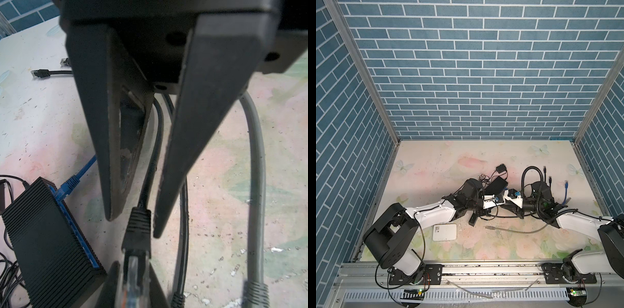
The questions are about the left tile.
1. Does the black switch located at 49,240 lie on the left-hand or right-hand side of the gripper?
Left
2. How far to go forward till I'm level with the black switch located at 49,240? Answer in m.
0.074 meters
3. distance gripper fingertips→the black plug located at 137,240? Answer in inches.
1.1 inches
